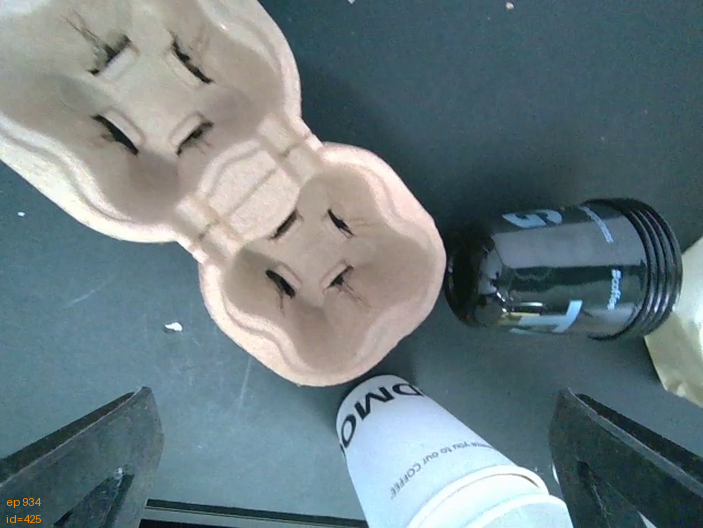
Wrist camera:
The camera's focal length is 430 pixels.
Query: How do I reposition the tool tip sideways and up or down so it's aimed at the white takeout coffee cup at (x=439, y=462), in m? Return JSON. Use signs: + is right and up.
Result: {"right_m": 0.037, "up_m": -0.090}
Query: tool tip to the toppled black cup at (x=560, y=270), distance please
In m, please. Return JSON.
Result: {"answer_m": 0.171}
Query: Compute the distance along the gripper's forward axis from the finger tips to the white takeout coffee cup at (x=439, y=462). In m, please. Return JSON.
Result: {"answer_m": 0.064}
